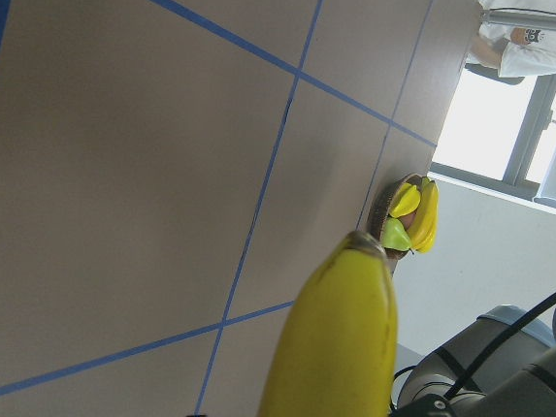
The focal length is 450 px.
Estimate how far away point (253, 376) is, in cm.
83.3
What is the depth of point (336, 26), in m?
0.69
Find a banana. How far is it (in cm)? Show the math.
Location: (334, 361)
Opposite edges: (287, 320), (396, 338)
Apparent size = sqrt((396 - 287)^2 + (338 - 320)^2) = 110 px
Actual size ≈ 3.5 cm
Depth = focal length * actual size / apparent size = 450 * 3.5 / 110 = 14.3 cm
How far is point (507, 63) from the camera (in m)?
1.83
